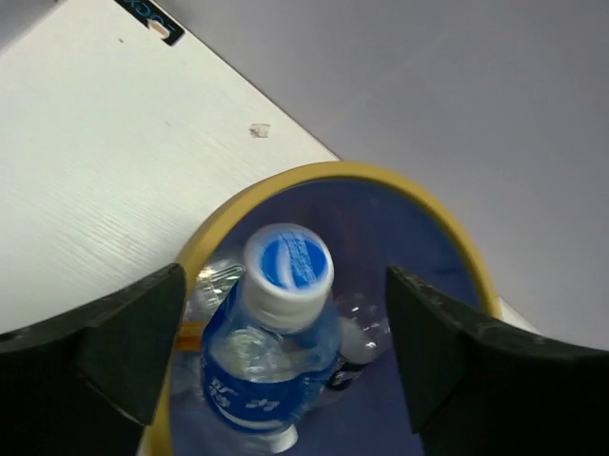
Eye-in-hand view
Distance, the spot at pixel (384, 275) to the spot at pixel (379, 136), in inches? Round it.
9 in
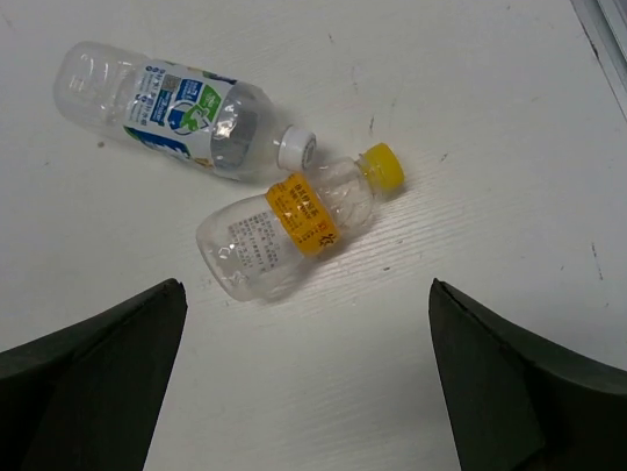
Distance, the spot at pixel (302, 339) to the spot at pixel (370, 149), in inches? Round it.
6 in
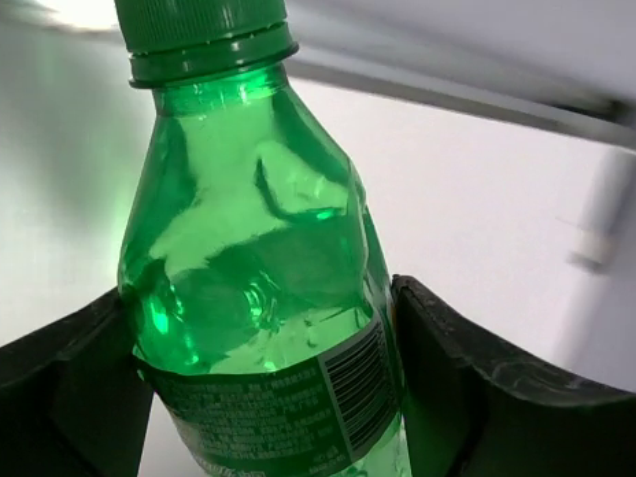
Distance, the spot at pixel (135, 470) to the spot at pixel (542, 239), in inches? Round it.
16 in
